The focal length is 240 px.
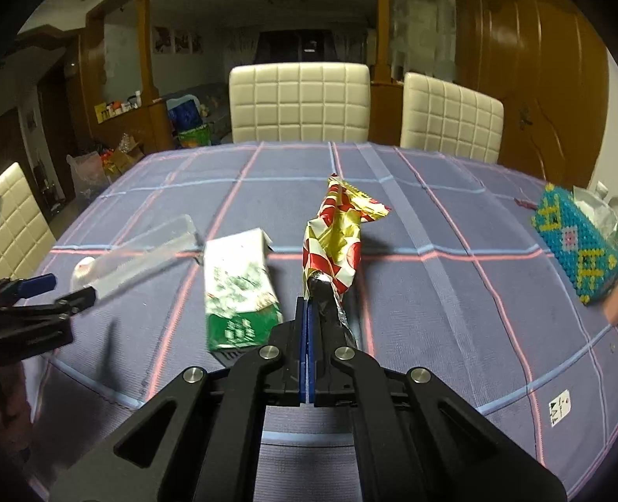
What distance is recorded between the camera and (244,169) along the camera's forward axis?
390 millimetres

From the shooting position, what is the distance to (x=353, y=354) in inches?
3.06

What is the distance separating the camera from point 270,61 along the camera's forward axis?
430.5cm

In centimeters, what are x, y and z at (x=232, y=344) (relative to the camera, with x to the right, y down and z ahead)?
(-4.3, 5.2, 12.4)

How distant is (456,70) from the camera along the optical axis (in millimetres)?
1338

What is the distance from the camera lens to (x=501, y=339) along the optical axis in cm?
15.3

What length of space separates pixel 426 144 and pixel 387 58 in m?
1.397

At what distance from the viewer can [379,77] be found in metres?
1.444

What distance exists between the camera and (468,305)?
184 mm

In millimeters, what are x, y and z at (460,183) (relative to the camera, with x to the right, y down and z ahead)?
(281, -123, 370)

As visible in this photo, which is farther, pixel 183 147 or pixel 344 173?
pixel 183 147

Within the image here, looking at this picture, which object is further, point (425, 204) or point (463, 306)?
point (425, 204)

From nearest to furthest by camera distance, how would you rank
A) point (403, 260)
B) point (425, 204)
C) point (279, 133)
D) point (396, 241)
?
point (403, 260) < point (396, 241) < point (425, 204) < point (279, 133)

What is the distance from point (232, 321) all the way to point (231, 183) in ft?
0.886

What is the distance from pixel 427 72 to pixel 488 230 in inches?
85.49

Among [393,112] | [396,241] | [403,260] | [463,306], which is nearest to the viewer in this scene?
[463,306]

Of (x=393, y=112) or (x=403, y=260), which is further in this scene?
(x=393, y=112)

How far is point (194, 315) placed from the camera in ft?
0.593

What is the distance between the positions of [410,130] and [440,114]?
0.117 metres

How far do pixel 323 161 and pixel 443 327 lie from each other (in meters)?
0.340

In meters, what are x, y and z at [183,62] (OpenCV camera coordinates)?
(-2.123, -3.179, 2.718)

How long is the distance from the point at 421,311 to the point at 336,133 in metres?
0.575

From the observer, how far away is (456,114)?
1.769 ft
